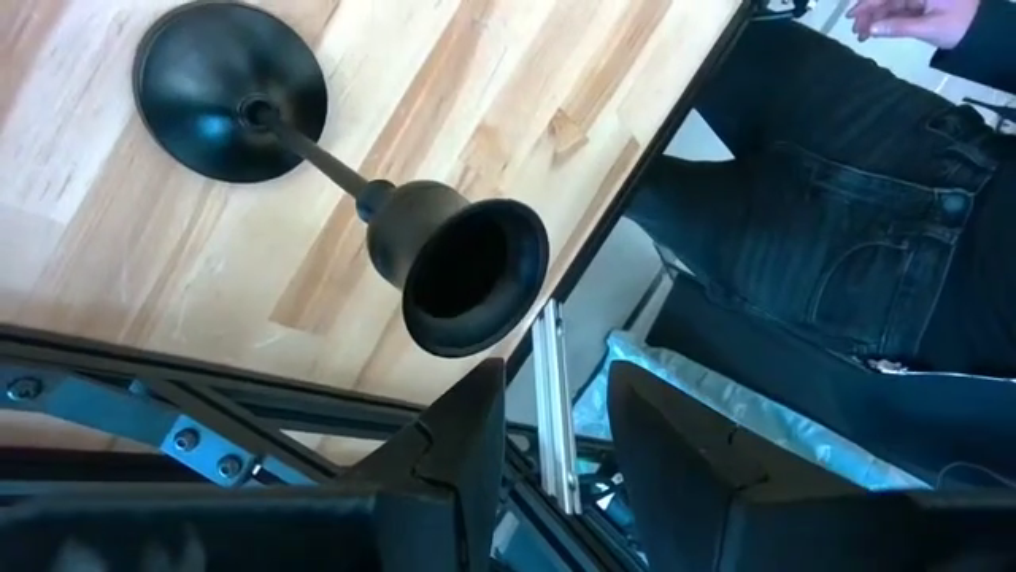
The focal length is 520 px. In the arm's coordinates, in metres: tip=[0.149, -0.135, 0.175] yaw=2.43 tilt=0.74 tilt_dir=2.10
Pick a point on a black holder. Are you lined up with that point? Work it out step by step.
Black holder: at (230, 92)
Spot straight below the gripper: (275, 173)
Error right in the image ≈ -0.010 m
Error up in the image ≈ 0.035 m
Image right, in the arm's axes = (cos(yaw), sin(yaw)) = (cos(2.43), sin(2.43)) = (-0.757, 0.653)
Image up, in the arm's axes = (-sin(yaw), cos(yaw)) = (-0.653, -0.757)
Move = error right * image right + error up * image up = -0.010 * (-0.757, 0.653) + 0.035 * (-0.653, -0.757) = (-0.015, -0.033) m
Target = tip + move = (0.149, -0.135) + (-0.015, -0.033) = (0.134, -0.168) m
Distance to move = sqrt((-0.015)^2 + (-0.033)^2) = 0.036 m
Lined up (within 0.02 m)? 0.036 >= 0.02, so no
